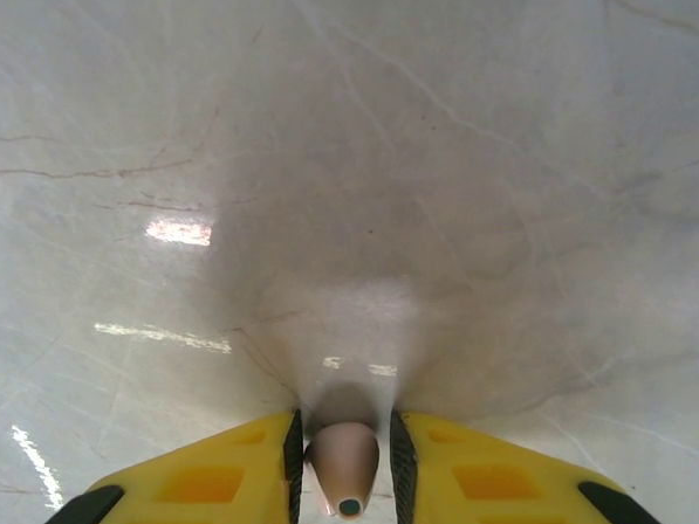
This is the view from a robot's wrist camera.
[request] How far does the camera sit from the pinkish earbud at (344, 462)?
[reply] 84 millimetres
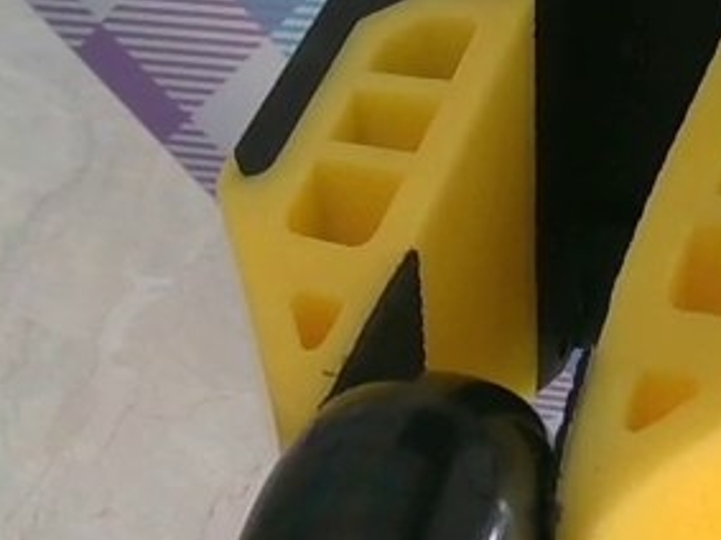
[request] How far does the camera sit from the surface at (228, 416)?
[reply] 566 millimetres
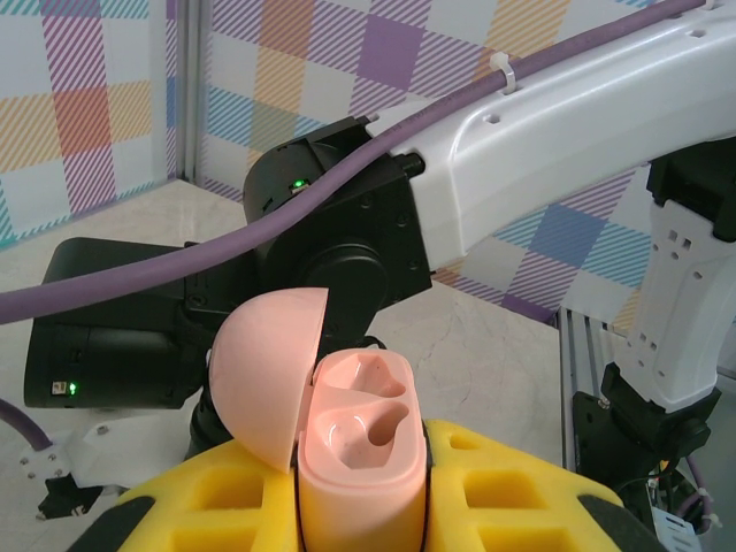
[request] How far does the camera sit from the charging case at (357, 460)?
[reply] 76 millimetres
